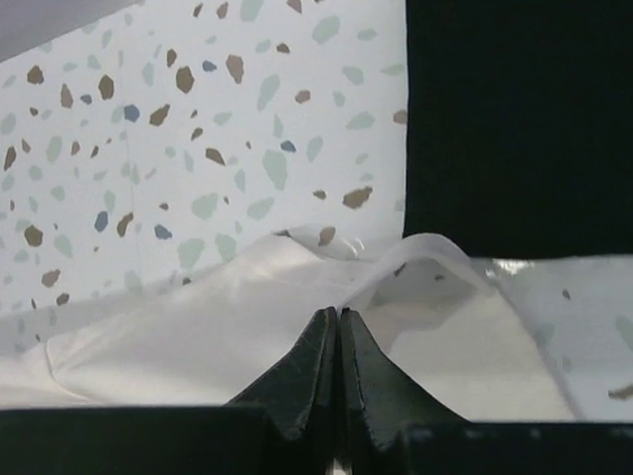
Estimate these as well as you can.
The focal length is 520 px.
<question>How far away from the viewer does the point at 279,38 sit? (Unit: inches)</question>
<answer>Around 13.0 inches.</answer>
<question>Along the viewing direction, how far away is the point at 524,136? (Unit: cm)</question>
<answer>25.3 centimeters or so.</answer>
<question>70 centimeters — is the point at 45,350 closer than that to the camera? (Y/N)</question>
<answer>Y</answer>
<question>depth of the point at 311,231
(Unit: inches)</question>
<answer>It's roughly 12.2 inches from the lens.</answer>
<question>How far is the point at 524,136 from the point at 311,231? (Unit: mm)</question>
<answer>The distance is about 130 millimeters.</answer>
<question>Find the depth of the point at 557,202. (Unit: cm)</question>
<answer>Around 24.7 centimeters.</answer>
